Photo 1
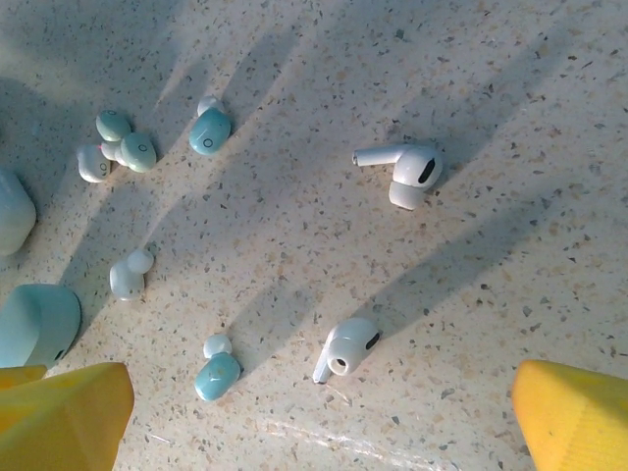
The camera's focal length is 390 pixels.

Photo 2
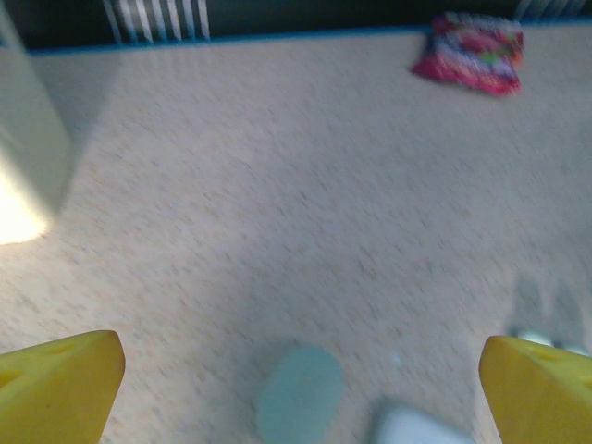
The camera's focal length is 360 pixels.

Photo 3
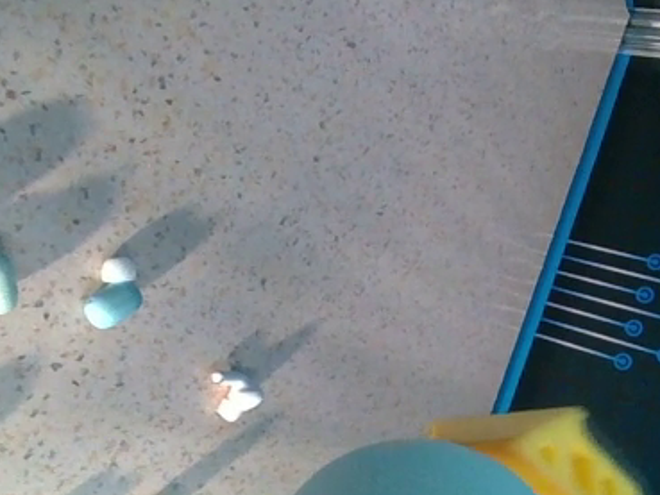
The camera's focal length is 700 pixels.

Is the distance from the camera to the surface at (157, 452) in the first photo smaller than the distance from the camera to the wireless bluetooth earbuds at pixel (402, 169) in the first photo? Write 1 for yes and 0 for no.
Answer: 0
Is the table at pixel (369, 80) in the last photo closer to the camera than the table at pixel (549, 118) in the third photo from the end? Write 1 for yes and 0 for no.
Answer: 0
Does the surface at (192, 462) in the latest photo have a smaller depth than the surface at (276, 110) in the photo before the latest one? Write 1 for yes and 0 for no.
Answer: 1
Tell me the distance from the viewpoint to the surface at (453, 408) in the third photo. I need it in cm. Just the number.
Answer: 57.9
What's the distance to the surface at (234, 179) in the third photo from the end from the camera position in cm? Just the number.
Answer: 17.9
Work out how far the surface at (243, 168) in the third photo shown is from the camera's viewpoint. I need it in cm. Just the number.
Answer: 32.2
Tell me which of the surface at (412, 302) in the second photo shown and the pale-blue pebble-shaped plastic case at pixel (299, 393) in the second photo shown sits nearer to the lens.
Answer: pale-blue pebble-shaped plastic case at pixel (299, 393) in the second photo shown
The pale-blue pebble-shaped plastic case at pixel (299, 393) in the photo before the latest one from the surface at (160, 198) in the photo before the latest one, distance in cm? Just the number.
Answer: 19.7
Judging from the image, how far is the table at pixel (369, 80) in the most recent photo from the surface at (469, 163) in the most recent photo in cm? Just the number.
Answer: 14.3
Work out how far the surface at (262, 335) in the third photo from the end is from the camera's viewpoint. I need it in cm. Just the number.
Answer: 16.5
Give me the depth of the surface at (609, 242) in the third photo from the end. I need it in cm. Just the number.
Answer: 11.3
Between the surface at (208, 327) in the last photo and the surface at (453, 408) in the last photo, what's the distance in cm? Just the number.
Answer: 31.6
